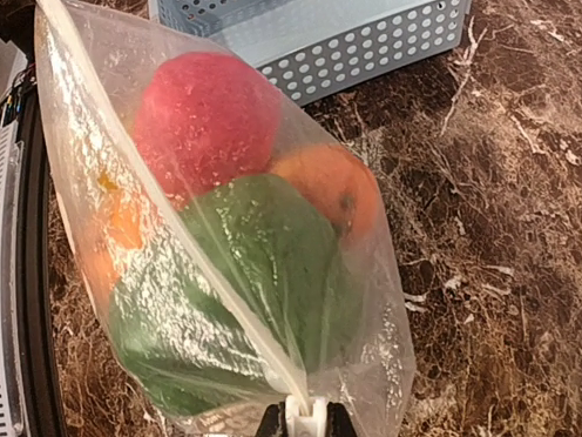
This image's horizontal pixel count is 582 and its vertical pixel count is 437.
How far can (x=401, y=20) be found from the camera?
0.301 meters

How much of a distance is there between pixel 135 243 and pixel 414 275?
0.779 ft

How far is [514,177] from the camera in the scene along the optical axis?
0.998 feet

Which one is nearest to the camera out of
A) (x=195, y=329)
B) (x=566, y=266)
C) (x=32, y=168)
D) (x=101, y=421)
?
(x=195, y=329)

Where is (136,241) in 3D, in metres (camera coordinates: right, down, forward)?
(-0.044, 0.007, 0.109)

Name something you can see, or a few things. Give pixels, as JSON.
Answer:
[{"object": "zip-top bag", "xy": [234, 227]}]

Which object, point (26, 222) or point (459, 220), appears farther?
point (26, 222)

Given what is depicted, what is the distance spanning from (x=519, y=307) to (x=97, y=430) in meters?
0.378

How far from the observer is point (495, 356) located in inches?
10.26

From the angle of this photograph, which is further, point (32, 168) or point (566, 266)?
point (32, 168)

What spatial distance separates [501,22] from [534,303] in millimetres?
302

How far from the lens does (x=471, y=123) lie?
0.331 m

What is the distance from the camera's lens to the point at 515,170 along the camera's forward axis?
30.6 centimetres

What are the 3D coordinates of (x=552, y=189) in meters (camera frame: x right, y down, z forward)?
(0.222, -0.024, 0.292)

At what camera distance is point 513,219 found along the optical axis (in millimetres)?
293

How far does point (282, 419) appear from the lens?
83 millimetres

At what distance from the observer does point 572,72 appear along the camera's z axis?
325 millimetres

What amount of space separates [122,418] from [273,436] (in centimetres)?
30.5
